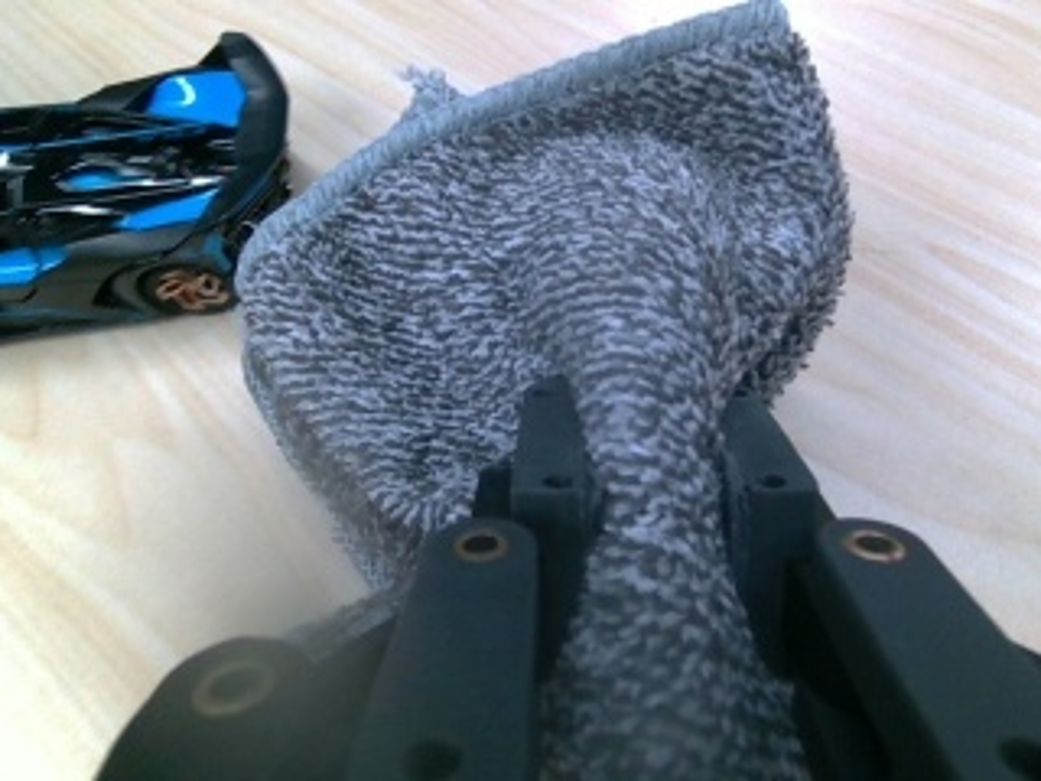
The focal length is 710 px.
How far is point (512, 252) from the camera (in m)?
0.104
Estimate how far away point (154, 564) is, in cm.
16.1
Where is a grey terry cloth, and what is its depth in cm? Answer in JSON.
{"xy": [583, 229], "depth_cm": 9.9}
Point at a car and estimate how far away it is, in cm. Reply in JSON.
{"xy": [76, 209], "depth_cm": 17.3}
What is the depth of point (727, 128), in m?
0.105
